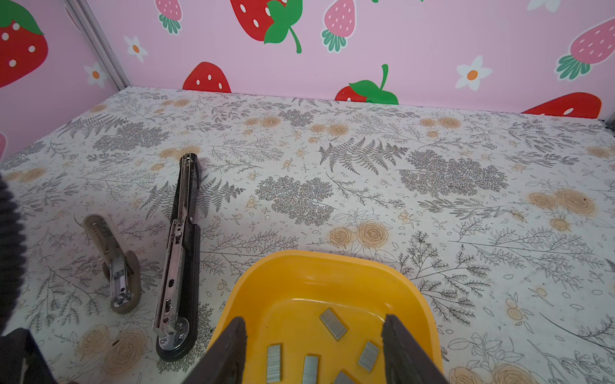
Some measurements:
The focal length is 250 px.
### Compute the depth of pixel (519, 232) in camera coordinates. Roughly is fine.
~0.30 m

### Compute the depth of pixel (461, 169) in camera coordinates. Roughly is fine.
~0.39 m

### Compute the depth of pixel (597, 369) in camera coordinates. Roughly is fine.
~0.21 m

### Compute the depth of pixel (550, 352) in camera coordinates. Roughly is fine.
~0.22 m

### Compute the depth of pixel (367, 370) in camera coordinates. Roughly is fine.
~0.22 m

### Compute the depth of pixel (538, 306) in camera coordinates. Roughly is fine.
~0.25 m

